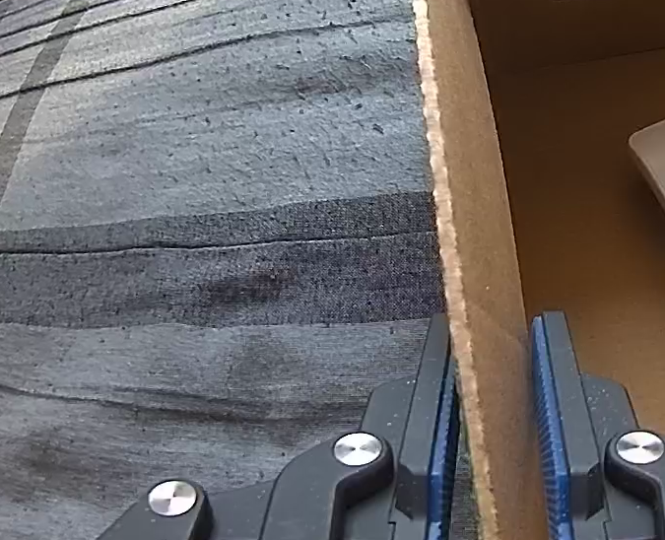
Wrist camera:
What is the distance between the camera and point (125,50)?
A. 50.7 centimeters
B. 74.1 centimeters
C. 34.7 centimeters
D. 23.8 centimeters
C. 34.7 centimeters
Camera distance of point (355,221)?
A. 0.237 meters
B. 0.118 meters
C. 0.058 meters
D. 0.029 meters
A. 0.237 meters
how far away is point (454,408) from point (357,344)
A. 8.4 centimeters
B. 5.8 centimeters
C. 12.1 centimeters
C. 12.1 centimeters
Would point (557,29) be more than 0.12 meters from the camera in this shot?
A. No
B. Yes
B. Yes
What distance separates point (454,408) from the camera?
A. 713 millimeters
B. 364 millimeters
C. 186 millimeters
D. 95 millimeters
D. 95 millimeters
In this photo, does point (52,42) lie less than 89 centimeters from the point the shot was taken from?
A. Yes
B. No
A. Yes
